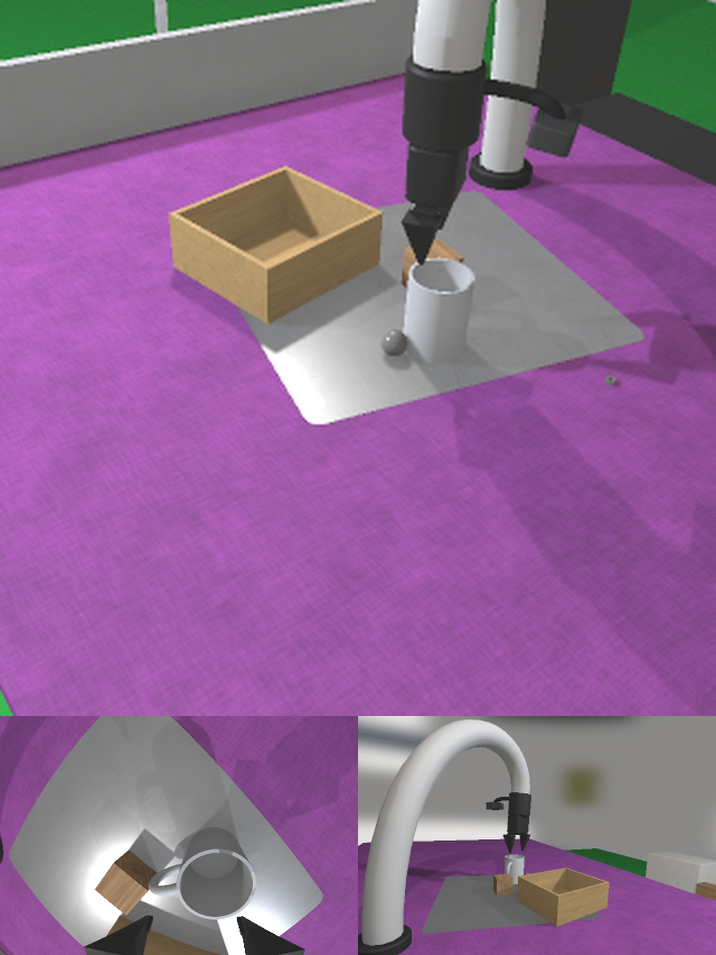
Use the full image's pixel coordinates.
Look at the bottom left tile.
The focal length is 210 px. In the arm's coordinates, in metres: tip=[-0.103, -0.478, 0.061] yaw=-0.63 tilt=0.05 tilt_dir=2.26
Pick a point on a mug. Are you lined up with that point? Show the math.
Mug: pixel (211, 876)
Going straight down, the gripper lands at: (199, 869)
Error right in the image ≈ 0.015 m
Error up in the image ≈ -0.010 m
Image right, in the arm's axes = (cos(yaw), sin(yaw)) = (cos(-0.63), sin(-0.63)) = (0.808, -0.589)
Image up, in the arm's axes = (-sin(yaw), cos(yaw)) = (0.589, 0.808)
Move = error right × image right + error up × image up = 0.015 × (0.808, -0.589) + (-0.010) × (0.589, 0.808) = (0.006, -0.017) m
Target = tip + move = (-0.103, -0.478) + (0.006, -0.017) = (-0.097, -0.495) m
Length of the move = √(0.006² + (-0.017)²) = 0.018 m
Lined up (within 0.02 m)? 0.018 < 0.02, so yes
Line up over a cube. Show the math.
Cube: pixel (125, 881)
Going straight down, the gripper lands at: (199, 869)
Error right in the image ≈ -0.078 m
Error up in the image ≈ -0.003 m
Image right, in the arm's axes = (cos(yaw), sin(yaw)) = (cos(-0.63), sin(-0.63)) = (0.808, -0.589)
Image up, in the arm's axes = (-sin(yaw), cos(yaw)) = (0.589, 0.808)
Move = error right × image right + error up × image up = -0.078 × (0.808, -0.589) + (-0.003) × (0.589, 0.808) = (-0.065, 0.044) m
Target = tip + move = (-0.103, -0.478) + (-0.065, 0.044) = (-0.168, -0.434) m
Length of the move = √((-0.065)² + 0.044²) = 0.078 m
Already lined up (within 0.02 m)? 0.078 ≥ 0.02, so no
